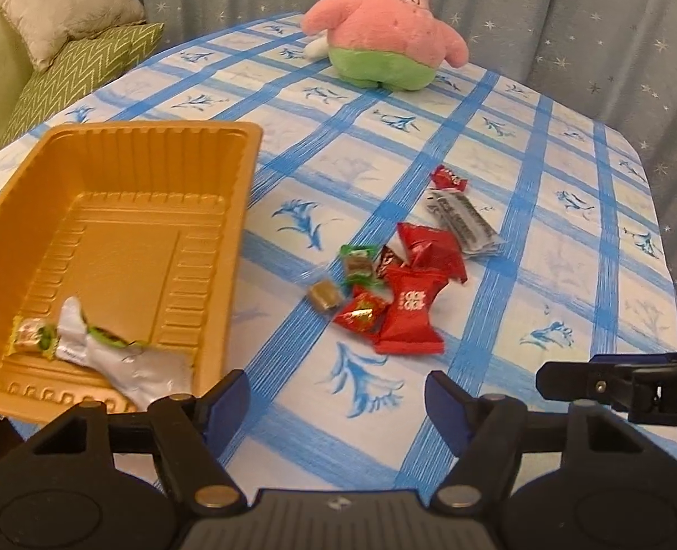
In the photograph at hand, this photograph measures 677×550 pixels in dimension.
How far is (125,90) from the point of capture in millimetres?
487

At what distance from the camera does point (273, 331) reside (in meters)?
0.281

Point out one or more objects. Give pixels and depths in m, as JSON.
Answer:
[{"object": "orange tray", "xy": [89, 236], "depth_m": 0.312}]

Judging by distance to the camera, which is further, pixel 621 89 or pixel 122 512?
pixel 621 89

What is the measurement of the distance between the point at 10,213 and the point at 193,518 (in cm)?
31.8

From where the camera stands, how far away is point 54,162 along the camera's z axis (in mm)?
304

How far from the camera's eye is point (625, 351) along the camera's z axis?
0.305 m

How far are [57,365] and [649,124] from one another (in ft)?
3.275

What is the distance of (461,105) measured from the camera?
566 mm

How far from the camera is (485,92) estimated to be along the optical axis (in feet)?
2.073

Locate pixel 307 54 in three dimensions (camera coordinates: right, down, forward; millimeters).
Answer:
(-50, -353, 593)

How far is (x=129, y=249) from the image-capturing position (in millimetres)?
309

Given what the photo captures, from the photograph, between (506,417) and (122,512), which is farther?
(506,417)

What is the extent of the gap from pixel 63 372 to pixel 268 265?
0.577 feet

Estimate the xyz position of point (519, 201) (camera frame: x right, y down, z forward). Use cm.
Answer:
(20.1, -8.2, 42.4)

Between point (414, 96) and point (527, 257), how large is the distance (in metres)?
0.314

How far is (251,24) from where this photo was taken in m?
0.711

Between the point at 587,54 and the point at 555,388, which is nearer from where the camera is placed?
the point at 555,388
